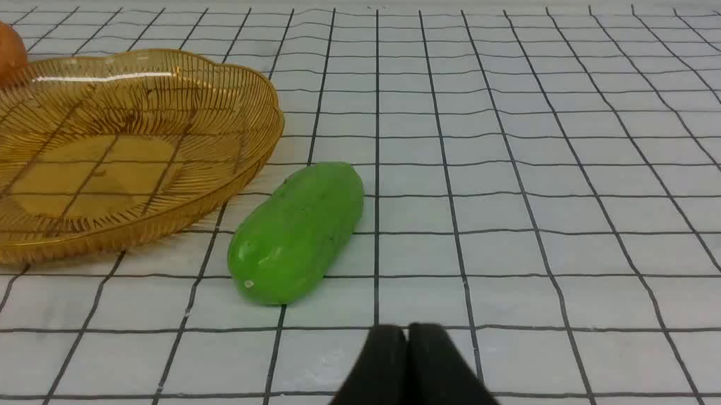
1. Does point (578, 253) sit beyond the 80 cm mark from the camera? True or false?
False
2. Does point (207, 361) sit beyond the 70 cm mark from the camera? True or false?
False
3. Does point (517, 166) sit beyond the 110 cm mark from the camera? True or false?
False
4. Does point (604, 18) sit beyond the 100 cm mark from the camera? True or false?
False
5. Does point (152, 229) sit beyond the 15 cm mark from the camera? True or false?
True
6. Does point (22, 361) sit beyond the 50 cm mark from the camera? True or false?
False
